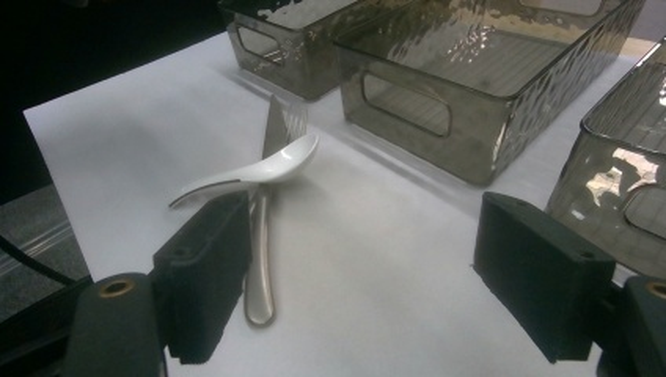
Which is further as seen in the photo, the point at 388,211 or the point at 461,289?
the point at 388,211

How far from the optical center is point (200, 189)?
0.910 ft

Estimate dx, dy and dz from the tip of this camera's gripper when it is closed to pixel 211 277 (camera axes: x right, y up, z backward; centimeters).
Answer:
(-3.4, -1.2, 4.1)

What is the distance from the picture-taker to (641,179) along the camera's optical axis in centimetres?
16.0

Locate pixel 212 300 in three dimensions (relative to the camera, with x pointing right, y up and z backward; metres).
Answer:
(-0.025, -0.024, -0.072)

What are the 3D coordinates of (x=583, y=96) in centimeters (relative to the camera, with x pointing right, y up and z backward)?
(23.1, 8.5, -31.1)

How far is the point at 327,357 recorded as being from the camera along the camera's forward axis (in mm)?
182

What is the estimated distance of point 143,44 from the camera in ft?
3.199

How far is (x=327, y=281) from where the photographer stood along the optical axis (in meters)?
0.213

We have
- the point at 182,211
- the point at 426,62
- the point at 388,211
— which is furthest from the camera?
the point at 426,62

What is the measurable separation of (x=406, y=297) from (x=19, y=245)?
1.411 meters

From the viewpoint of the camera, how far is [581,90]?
0.310 m

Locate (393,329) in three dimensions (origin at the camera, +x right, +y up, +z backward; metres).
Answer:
(0.034, -0.078, -0.188)

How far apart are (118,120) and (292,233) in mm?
279

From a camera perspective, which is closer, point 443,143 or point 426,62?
point 443,143

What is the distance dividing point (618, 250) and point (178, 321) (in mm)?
227

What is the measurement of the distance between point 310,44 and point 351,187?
0.149 meters

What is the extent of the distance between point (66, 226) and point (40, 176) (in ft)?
0.606

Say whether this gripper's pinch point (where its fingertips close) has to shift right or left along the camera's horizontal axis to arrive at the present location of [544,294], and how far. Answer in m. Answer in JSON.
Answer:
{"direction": "right", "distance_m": 0.038}

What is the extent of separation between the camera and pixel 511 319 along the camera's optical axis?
0.183 m

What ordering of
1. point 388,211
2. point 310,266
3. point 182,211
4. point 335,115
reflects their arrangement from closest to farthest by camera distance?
point 310,266 < point 388,211 < point 182,211 < point 335,115

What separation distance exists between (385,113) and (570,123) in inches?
6.32

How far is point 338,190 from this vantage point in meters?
0.267

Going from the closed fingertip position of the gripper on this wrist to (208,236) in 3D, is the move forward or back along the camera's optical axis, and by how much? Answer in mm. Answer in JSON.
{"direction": "back", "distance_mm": 38}

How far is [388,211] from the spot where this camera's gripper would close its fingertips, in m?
0.139

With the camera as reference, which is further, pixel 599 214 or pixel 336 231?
pixel 336 231

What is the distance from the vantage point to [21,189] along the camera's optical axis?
1080 mm
